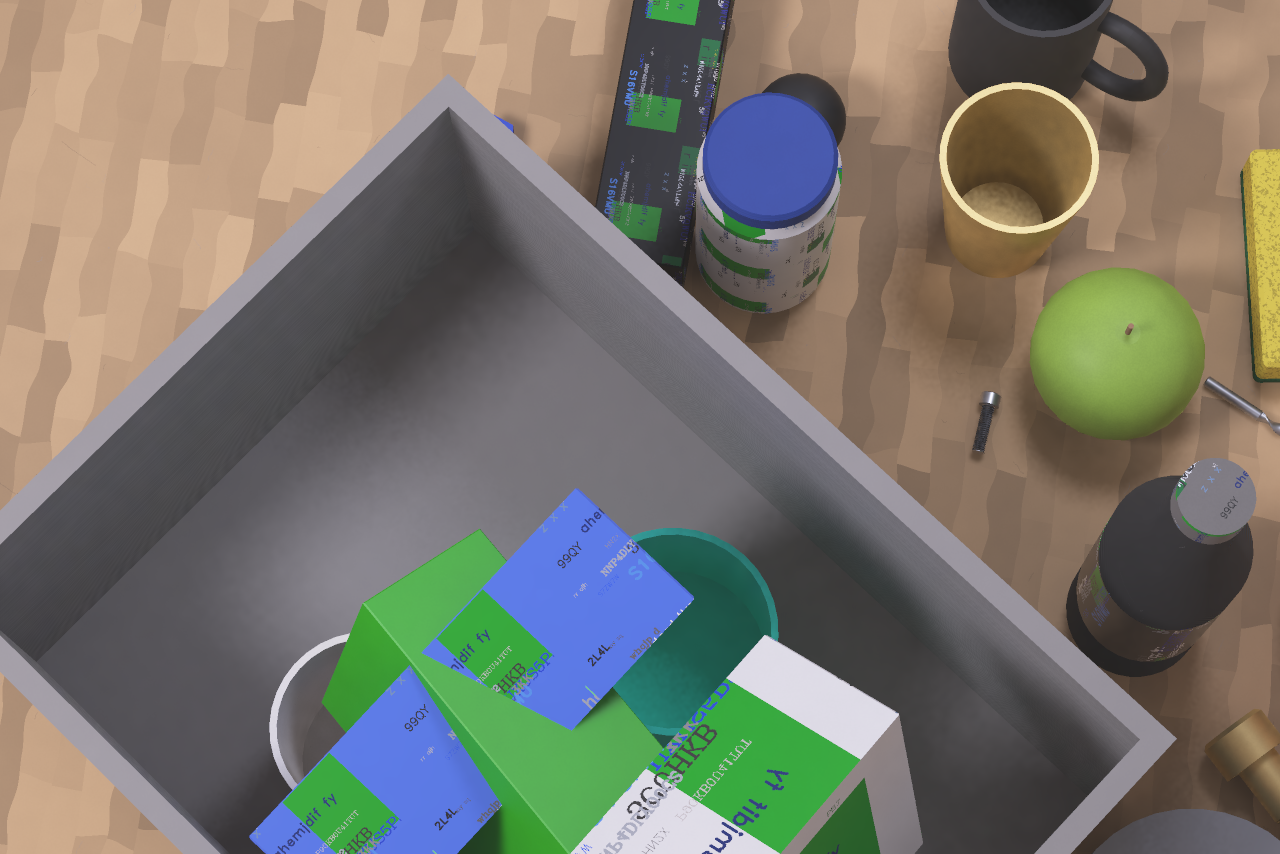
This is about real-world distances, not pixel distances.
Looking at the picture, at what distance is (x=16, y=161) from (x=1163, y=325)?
1.753 feet

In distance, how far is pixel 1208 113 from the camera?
149.2 cm

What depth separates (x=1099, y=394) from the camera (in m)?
1.40

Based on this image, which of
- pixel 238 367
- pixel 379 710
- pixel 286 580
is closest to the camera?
pixel 379 710

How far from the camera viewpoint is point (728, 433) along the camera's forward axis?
139.7cm

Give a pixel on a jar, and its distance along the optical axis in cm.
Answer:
(766, 202), 133.9 cm

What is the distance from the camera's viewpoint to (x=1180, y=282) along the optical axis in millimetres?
1472

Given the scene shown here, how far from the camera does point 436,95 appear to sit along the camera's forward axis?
131.8 centimetres

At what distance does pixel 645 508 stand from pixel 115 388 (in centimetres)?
25.0

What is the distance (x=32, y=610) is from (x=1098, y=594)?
1.488 ft

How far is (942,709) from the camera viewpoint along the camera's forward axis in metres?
1.42

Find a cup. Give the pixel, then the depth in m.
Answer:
(1013, 175), 1.471 m

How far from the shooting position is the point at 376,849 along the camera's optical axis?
1.22 meters

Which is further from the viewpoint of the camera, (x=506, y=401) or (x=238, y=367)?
(x=506, y=401)

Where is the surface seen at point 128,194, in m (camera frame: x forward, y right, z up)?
(1.489, -0.238, 0.108)

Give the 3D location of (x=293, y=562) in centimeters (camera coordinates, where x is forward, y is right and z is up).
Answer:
(144.2, -15.6, -6.1)

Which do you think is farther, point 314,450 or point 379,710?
point 314,450

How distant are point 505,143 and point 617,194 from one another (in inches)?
5.59

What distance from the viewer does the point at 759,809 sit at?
1184 mm
